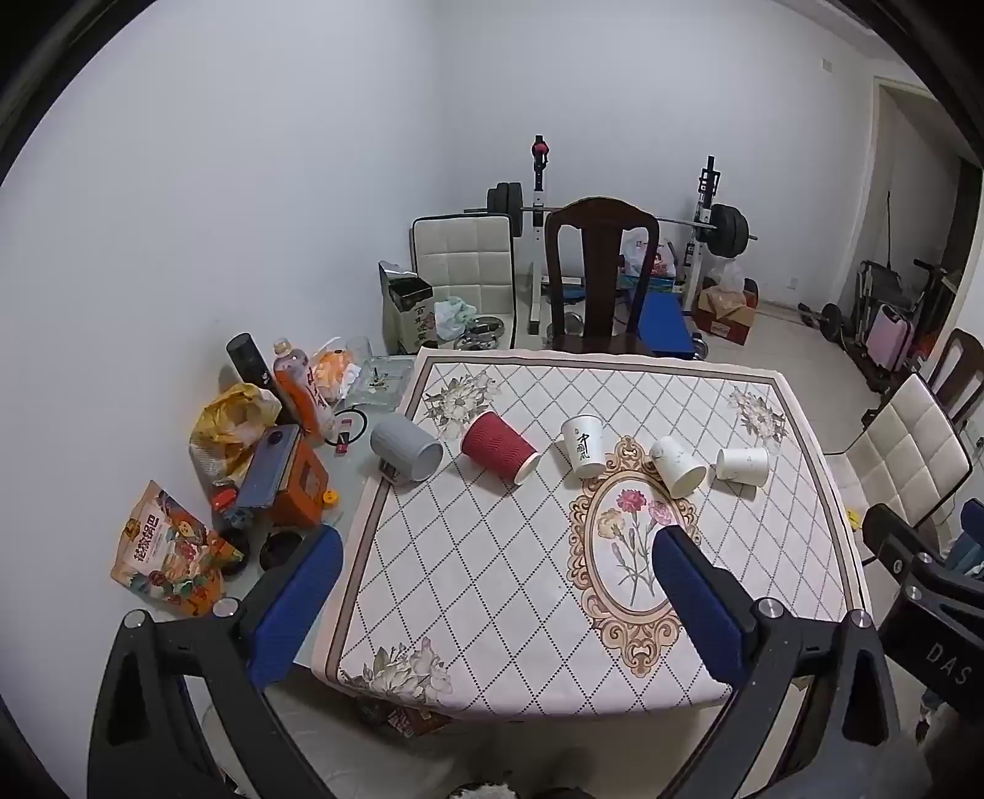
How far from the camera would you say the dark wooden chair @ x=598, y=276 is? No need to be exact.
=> ~128 cm
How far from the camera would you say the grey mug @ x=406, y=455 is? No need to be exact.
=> ~58 cm
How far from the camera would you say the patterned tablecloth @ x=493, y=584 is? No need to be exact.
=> ~50 cm
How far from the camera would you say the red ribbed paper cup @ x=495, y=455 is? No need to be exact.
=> ~58 cm
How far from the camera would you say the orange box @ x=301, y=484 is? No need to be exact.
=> ~53 cm
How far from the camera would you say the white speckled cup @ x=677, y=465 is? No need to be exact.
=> ~54 cm
